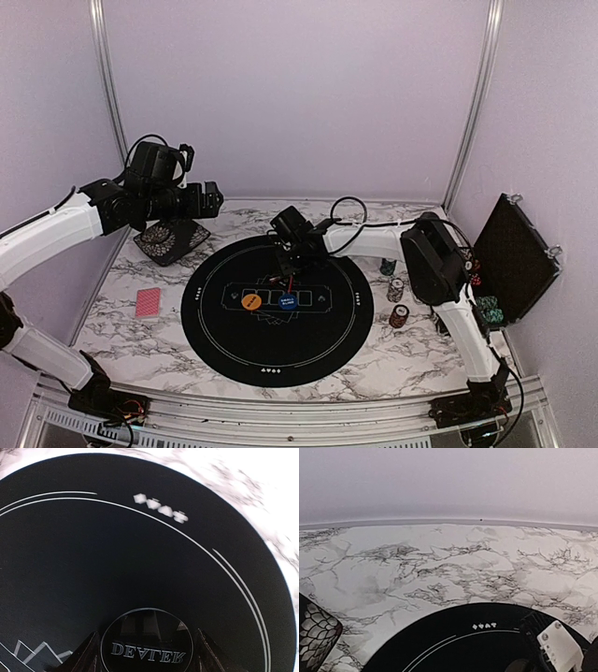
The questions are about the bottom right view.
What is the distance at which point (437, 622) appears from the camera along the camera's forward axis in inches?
15.93

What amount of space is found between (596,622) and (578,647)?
24.2 centimetres

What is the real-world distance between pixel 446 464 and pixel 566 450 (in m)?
0.252

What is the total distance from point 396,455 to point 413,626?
0.285 metres

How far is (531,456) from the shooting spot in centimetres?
50.4

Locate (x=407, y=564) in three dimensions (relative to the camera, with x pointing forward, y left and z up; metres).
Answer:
(0.466, 0.070, -0.007)

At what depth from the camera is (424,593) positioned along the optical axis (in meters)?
0.436

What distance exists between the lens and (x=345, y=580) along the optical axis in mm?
420

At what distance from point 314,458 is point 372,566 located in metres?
0.213

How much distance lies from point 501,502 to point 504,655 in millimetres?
335

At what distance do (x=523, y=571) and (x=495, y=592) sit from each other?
3.41 inches

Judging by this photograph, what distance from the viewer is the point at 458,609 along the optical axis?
0.429 meters

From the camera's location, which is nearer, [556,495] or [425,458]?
[425,458]

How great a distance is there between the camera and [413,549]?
0.491m

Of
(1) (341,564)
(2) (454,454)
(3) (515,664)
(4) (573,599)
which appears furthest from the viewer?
(4) (573,599)

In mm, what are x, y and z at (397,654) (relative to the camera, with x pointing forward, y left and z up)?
(359, 70, -130)

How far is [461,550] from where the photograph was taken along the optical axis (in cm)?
51.5

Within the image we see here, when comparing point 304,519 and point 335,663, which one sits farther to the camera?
point 304,519

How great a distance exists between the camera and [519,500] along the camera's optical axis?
1.941 feet

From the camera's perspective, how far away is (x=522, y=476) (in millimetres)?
541

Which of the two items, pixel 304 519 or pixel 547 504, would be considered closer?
pixel 304 519

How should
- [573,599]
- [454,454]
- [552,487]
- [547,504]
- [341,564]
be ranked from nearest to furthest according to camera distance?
[341,564], [454,454], [573,599], [552,487], [547,504]

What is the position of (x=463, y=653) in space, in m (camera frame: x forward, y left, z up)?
(0.380, -0.023, -0.135)
